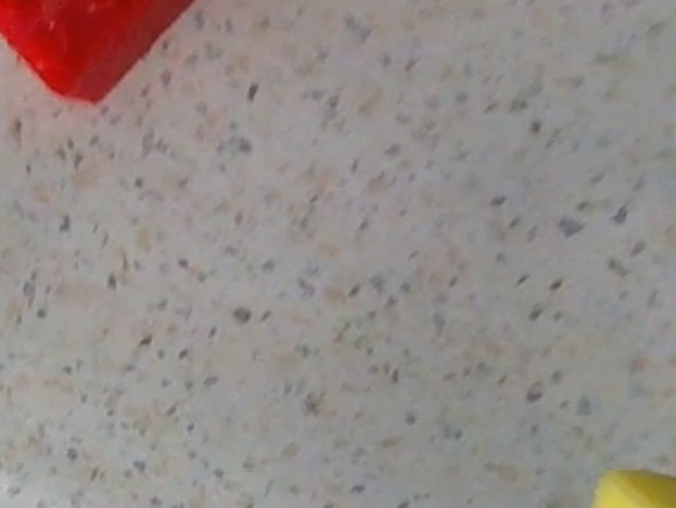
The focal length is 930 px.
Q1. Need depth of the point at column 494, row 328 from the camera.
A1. about 195 mm

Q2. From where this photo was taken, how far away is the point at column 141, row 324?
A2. about 207 mm

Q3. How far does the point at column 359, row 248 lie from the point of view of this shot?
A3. about 198 mm

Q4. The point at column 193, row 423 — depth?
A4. about 207 mm

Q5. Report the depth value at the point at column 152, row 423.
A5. about 209 mm

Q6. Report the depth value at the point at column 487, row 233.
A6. about 194 mm

